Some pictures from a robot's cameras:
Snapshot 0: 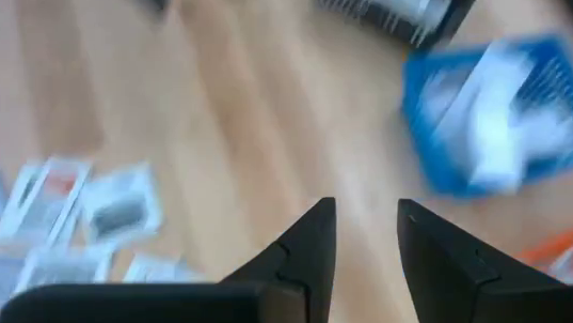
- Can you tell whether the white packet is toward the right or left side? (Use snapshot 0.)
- left
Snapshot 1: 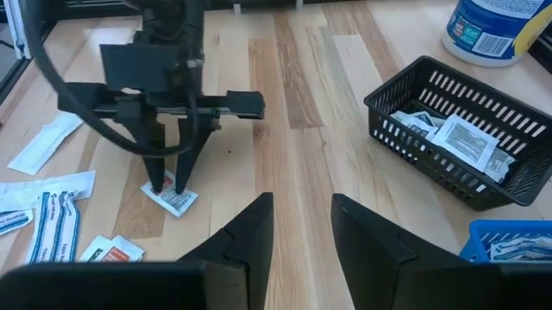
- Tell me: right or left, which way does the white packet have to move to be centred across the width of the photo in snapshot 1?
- left
